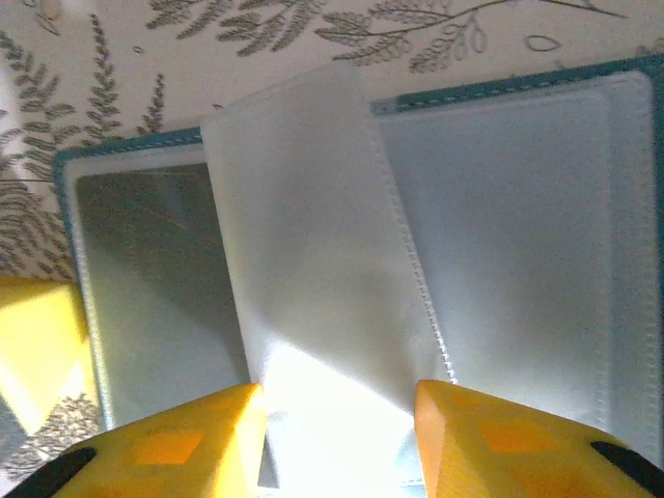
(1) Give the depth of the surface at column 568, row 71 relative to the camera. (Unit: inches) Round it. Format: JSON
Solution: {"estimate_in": 3}
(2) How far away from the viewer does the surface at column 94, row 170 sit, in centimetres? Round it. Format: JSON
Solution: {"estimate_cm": 11}
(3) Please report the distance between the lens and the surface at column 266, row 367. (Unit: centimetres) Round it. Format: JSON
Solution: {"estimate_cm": 10}
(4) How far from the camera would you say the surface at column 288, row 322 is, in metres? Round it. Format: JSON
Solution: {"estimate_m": 0.10}
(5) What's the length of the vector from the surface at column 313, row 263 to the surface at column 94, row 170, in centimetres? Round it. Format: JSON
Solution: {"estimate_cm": 7}
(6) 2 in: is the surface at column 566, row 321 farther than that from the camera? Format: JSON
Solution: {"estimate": true}
